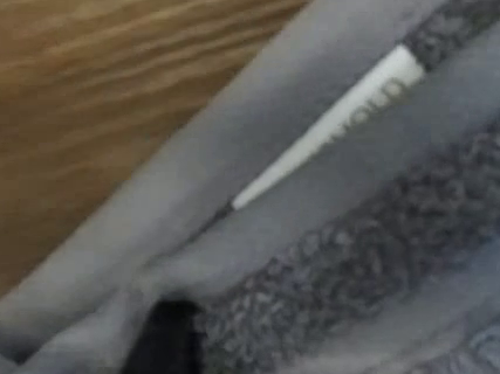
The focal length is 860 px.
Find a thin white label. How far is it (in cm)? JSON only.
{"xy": [392, 76], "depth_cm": 14.1}
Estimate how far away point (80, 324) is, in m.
0.156
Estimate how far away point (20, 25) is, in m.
0.145
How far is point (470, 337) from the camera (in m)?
0.152
